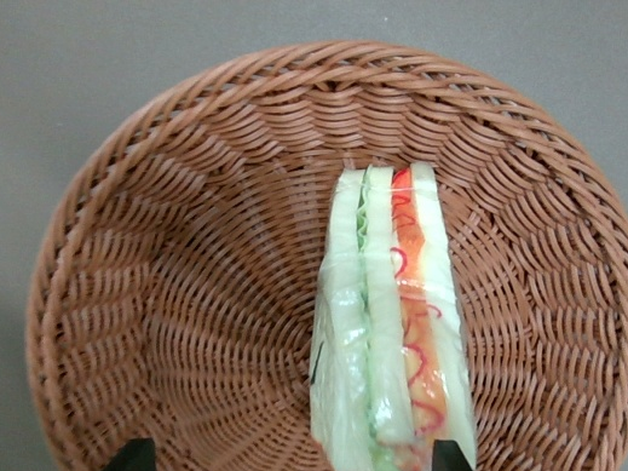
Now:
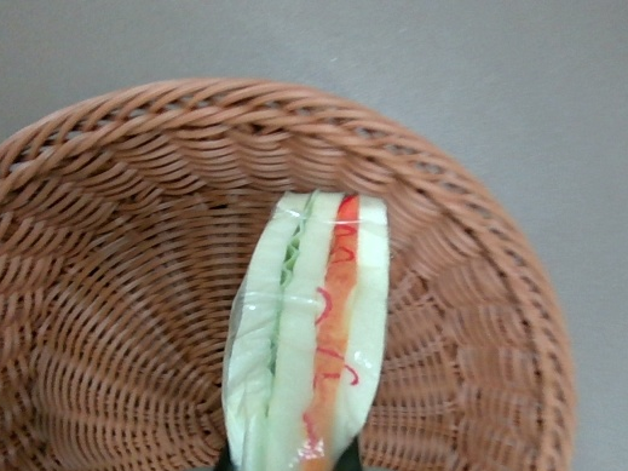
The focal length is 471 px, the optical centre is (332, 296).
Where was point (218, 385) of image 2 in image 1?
[310, 333]
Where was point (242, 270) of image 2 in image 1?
[323, 225]
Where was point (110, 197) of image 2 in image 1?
[202, 170]
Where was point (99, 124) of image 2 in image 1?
[196, 100]
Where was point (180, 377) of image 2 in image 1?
[277, 328]
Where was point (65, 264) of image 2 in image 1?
[165, 238]
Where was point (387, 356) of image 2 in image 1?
[464, 290]
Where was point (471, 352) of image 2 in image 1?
[542, 278]
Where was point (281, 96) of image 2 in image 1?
[353, 53]
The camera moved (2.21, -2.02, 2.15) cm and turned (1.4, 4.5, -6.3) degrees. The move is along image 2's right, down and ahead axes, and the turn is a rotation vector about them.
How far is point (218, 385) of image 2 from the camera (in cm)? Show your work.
Match in image 1: (310, 333)
Lens distortion: small
Without the rotation = (310, 333) rotated by (-1.4, -4.5, 6.3) degrees = (268, 340)
Parallax in x = 268 - 218 = 50 px
Pixels from centre = 268 - 332 = -64 px
Depth = (focal length * move right - pixels from centre * move ahead) / parallax = (471 * 2.21 - (-64) * 2.15) / 50 = (1040.91 - (-137.6)) / 50 = 1178.51 / 50 = 23.6 cm
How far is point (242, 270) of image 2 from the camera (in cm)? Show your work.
Match in image 1: (323, 225)
Lens distortion: small
Without the rotation = (323, 225) rotated by (-1.4, -4.5, 6.3) degrees = (293, 234)
Parallax in x = 293 - 242 = 51 px
Pixels from centre = 293 - 332 = -39 px
Depth = (focal length * move right - pixels from centre * move ahead) / parallax = (471 * 2.21 - (-39) * 2.15) / 51 = (1040.91 - (-83.85)) / 51 = 1124.76 / 51 = 22.1 cm
